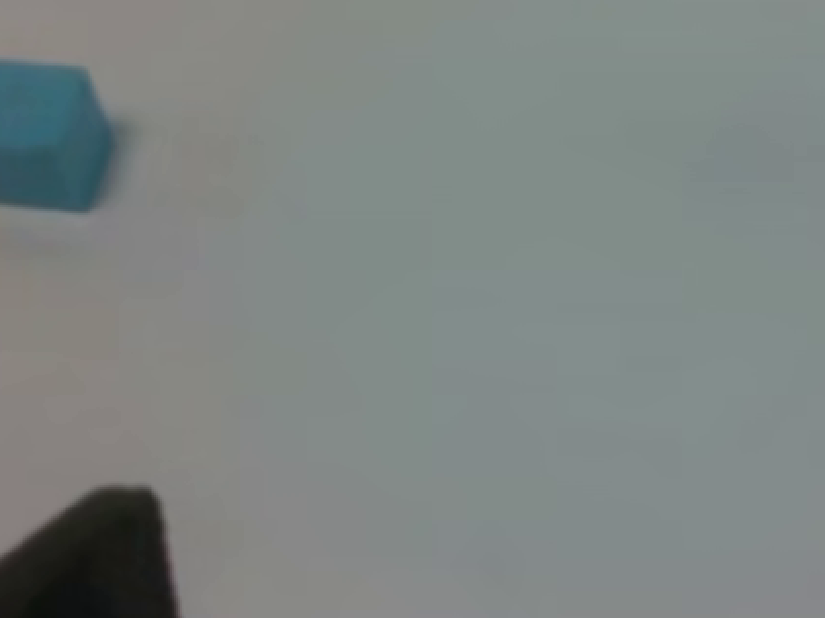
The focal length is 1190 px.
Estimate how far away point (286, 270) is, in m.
0.437
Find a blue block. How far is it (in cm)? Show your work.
Position in the image: (30, 139)
Edges: (22, 204), (38, 66)
Span in the image = sqrt((38 - 22)^2 + (204 - 66)^2) = 139 px
True span: about 5.1 cm
Distance = focal length * true span / span in the image = 1190 * 5.1 / 139 = 43.7 cm
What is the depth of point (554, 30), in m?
0.519
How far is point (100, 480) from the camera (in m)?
0.386
